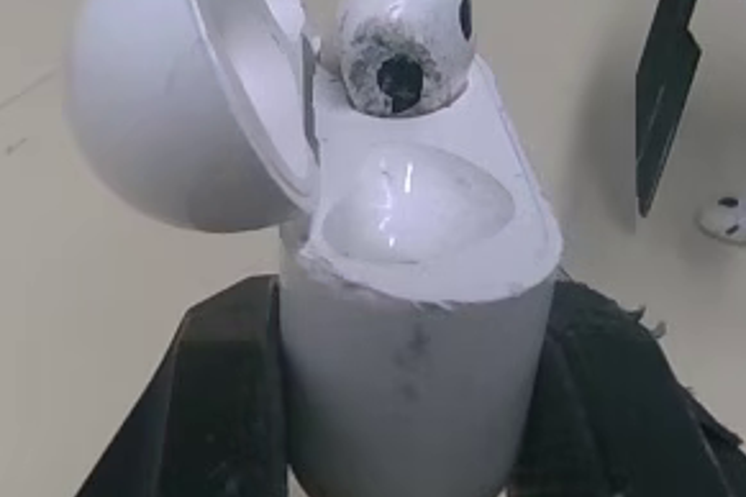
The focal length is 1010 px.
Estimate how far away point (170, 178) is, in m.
0.074
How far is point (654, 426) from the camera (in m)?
0.067
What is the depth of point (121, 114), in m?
0.071
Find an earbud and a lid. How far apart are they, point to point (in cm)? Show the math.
Earbud: pixel (406, 6), depth ≈ 8.0 cm
Lid: pixel (190, 57), depth ≈ 6.9 cm
Offset in the image plane ≈ 1.7 cm
Depth offset = 8.0 − 6.9 = 1.1 cm
Distance = √(offset in the image plane² + depth offset²) = √(1.7² + 1.1²) = 2.0 cm
